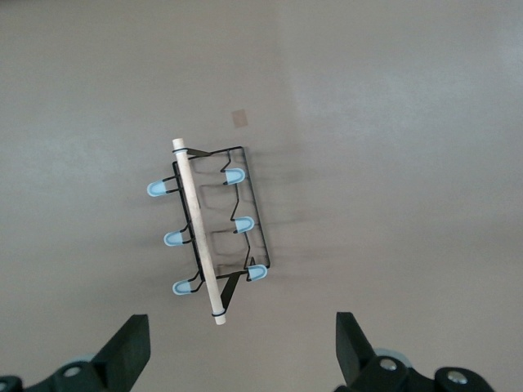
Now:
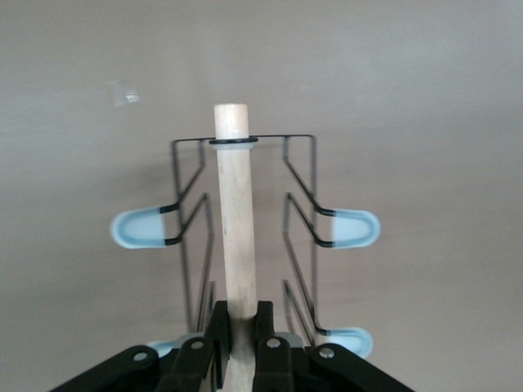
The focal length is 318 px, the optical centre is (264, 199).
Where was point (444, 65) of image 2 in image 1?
[465, 99]
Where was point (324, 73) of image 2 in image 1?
[378, 105]
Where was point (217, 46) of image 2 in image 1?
[306, 88]
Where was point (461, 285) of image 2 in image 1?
[490, 266]
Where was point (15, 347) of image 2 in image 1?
[143, 305]
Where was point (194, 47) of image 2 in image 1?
[290, 89]
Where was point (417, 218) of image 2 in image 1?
[451, 210]
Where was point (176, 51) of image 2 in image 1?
[278, 91]
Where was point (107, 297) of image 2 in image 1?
[214, 267]
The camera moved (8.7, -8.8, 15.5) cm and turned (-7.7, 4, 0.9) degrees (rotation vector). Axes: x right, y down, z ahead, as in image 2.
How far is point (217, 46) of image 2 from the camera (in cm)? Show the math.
Same point in image 1: (306, 88)
Lens distortion: small
Corrected for the turn = (306, 88) rotated by (7.7, -4, -0.9) degrees = (283, 38)
Disparity in x = 283 − 217 = 66 px
Pixels from centre = 283 − 264 = 19 px
Depth = (focal length × move right − pixels from centre × move ahead) ÷ disparity = (318 × 8.7 − 19 × 15.5) ÷ 66 = (2766.6 − 294.5) ÷ 66 = 2472.1 ÷ 66 = 37.5 cm
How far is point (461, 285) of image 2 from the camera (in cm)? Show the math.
Same point in image 1: (490, 266)
Lens distortion: small
Corrected for the turn = (490, 266) rotated by (7.7, -4, -0.9) degrees = (455, 217)
Disparity in y = 217 − 285 = -68 px
Pixels from centre = 217 − 199 = 18 px
Depth = (focal length × move down − pixels from centre × move ahead) ÷ disparity = (318 × (-8.8) − 18 × 15.5) ÷ (-68) = (-2798.4 − 279) ÷ (-68) = -3077.4 ÷ (-68) = 45.3 cm
